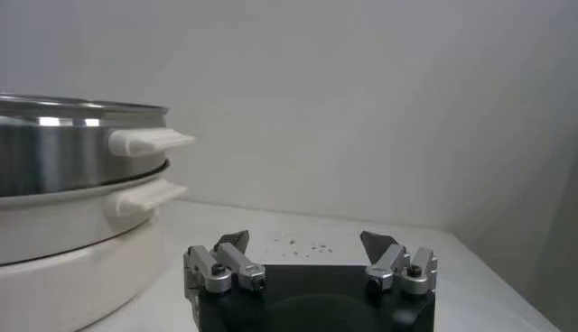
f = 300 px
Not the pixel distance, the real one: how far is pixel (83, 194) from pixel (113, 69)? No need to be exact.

53 centimeters

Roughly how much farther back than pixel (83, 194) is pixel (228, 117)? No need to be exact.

40 centimeters

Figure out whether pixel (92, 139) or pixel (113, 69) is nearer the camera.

pixel (92, 139)

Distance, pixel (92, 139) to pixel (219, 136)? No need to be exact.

41 centimeters

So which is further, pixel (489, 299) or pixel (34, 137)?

pixel (489, 299)

